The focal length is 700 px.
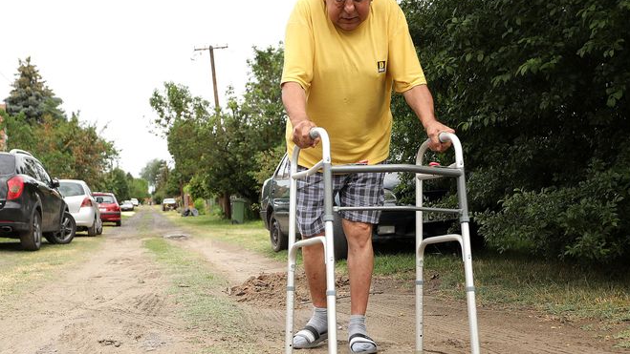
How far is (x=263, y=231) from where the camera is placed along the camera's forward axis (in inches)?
858

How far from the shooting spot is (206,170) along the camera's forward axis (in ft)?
96.7

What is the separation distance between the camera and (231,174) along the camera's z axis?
29414 mm

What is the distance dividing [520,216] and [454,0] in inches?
90.0

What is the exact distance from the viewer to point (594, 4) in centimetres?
542

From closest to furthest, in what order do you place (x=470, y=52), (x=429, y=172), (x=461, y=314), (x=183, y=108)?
1. (x=429, y=172)
2. (x=461, y=314)
3. (x=470, y=52)
4. (x=183, y=108)

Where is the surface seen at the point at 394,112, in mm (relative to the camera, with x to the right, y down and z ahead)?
(920, -754, 8192)

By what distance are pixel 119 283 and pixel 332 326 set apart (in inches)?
220

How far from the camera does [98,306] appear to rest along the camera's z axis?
6.15 metres

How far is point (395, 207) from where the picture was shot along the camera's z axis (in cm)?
314

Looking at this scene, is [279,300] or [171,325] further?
[279,300]

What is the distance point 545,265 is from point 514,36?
273cm

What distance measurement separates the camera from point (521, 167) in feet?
23.7

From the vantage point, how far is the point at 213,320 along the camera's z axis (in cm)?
526

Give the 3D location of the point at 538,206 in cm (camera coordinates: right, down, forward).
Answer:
(195, 26, 616)

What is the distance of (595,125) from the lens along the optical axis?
6.72m

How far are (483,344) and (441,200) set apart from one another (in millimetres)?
4503

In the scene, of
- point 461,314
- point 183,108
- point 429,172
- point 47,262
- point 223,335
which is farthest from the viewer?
point 183,108

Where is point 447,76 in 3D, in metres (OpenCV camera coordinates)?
(1.37, -1.04, 7.30)

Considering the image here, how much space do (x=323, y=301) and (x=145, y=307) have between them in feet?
8.20

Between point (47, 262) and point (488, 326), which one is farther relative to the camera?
point (47, 262)

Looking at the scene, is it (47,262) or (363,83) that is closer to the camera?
(363,83)

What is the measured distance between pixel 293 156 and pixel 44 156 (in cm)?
3293
